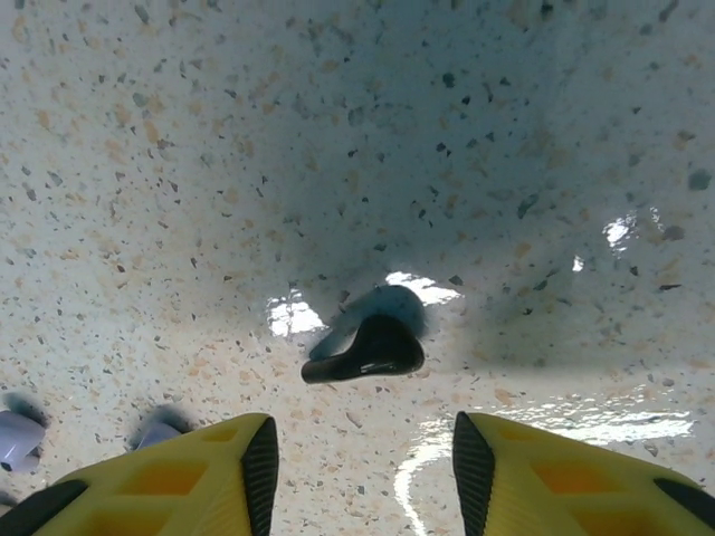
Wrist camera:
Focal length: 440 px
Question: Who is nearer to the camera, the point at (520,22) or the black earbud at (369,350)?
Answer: point at (520,22)

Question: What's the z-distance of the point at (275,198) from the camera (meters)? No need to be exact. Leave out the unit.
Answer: 0.09

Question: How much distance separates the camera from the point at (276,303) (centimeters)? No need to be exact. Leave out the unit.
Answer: 11

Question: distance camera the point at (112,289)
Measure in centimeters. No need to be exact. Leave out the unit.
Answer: 12

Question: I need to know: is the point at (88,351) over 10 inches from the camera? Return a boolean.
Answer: False

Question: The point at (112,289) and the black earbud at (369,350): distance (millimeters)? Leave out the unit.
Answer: 71

